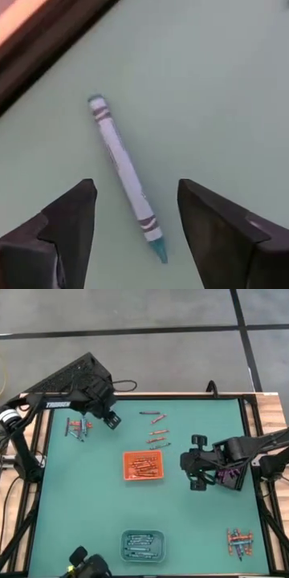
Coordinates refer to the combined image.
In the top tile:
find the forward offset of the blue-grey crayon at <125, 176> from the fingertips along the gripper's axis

27 millimetres

